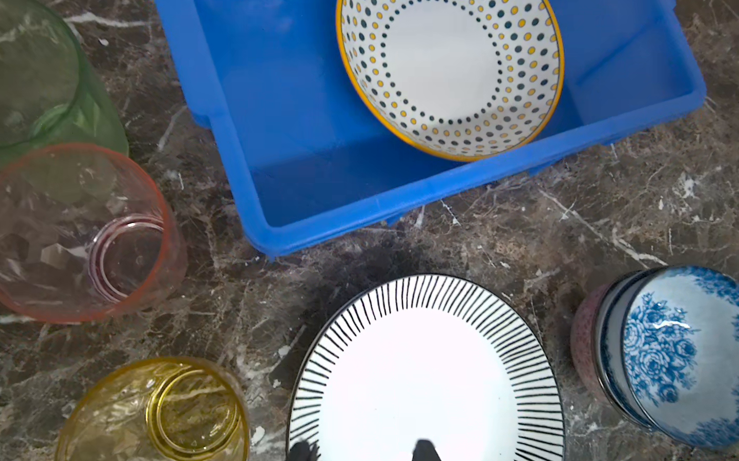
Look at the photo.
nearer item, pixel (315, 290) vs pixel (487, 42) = pixel (315, 290)
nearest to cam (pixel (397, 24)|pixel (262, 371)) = pixel (262, 371)
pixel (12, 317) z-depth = 8.9 inches
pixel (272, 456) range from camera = 9.6 inches
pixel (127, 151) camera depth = 10.3 inches
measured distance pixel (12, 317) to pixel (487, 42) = 16.9 inches
